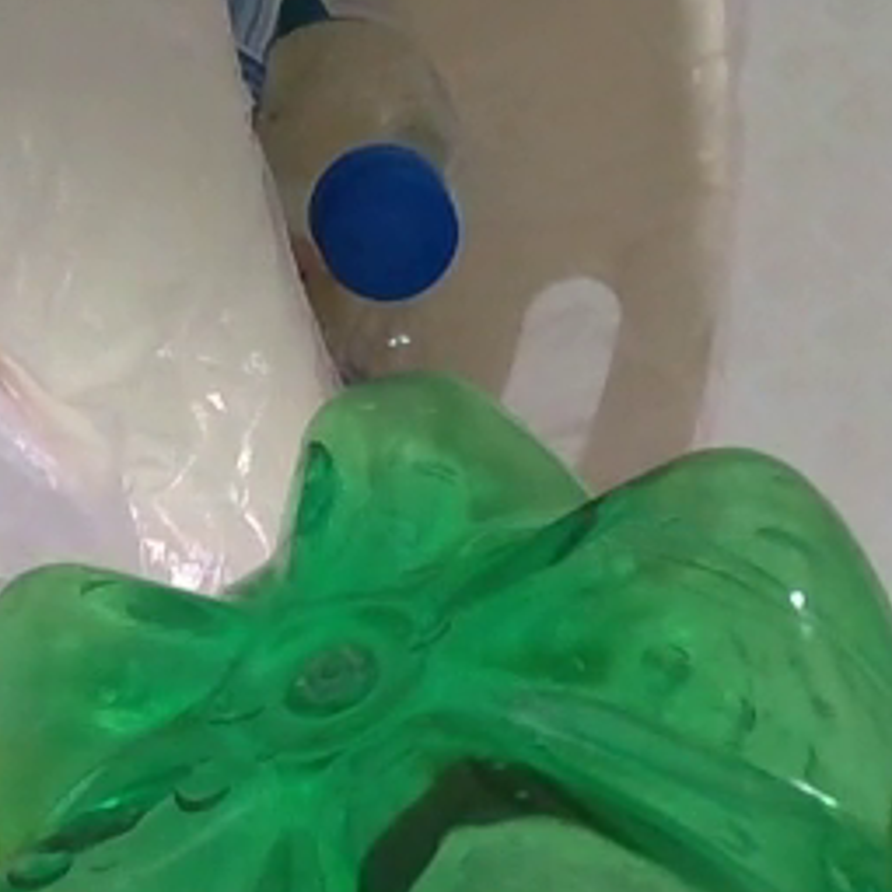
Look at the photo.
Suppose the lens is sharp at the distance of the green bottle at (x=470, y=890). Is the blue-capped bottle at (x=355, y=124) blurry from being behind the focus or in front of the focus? behind the focus
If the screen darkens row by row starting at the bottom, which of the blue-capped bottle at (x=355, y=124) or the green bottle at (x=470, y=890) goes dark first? the green bottle
